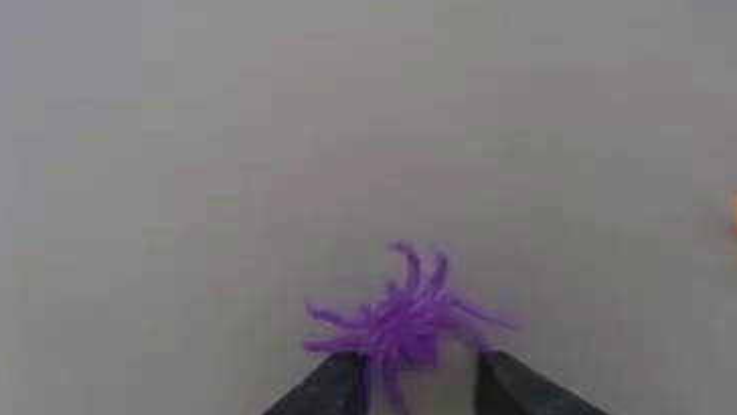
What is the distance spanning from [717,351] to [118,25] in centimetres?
10.9

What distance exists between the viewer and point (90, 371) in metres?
0.108

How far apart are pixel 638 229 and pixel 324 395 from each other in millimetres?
55

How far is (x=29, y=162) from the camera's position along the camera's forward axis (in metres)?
0.109

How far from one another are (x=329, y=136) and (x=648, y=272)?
5.4cm

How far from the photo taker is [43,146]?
109 mm

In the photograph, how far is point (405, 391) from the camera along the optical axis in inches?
4.14

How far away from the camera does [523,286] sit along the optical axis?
0.341ft

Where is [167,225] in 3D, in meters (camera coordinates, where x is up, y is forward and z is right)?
(-0.003, 0.108, -0.034)

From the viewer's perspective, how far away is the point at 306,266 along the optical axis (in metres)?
0.106

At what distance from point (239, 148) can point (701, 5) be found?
0.074 m

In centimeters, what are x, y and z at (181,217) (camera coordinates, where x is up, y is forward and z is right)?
(-0.2, 10.8, -3.1)

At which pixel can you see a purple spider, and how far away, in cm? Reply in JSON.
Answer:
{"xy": [397, 322], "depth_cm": 10.5}

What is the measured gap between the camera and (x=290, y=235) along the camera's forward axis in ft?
0.349

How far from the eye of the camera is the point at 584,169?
104mm
